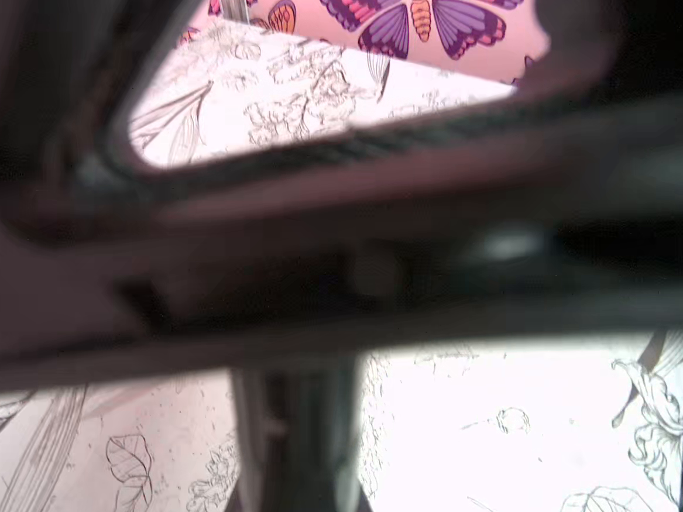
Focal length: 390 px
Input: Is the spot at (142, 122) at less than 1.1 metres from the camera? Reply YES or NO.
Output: YES
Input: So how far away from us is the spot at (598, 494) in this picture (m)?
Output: 0.279 metres
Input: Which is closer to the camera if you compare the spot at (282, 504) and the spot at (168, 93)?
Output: the spot at (282, 504)
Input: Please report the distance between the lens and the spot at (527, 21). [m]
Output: 0.520 metres
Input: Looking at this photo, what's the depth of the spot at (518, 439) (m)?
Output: 0.295 metres
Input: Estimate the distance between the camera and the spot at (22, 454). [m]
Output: 0.276 metres
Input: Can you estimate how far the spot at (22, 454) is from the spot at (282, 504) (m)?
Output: 0.332 metres
